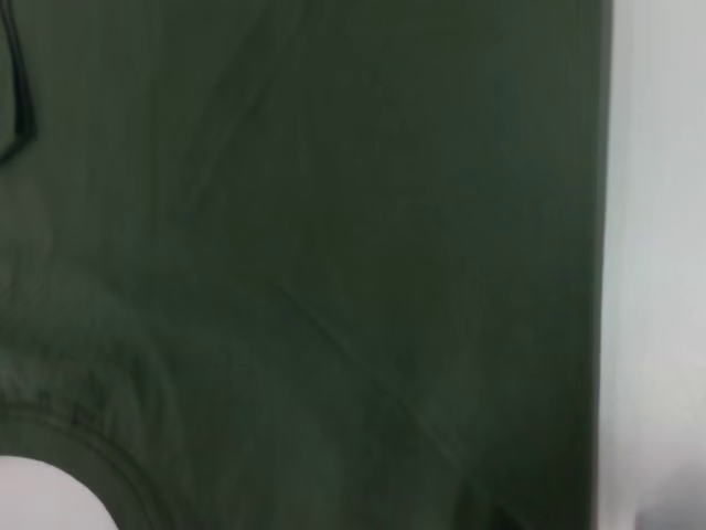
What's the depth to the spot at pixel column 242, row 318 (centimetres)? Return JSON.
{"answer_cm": 27.0}

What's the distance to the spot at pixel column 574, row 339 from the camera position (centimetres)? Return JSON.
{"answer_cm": 20.0}

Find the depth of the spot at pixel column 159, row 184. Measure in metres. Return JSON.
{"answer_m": 0.299}

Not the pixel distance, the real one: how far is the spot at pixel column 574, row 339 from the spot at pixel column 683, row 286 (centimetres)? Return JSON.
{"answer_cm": 3.3}

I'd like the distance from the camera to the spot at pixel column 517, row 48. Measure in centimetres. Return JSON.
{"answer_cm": 21.0}

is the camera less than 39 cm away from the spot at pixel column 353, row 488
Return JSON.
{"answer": true}

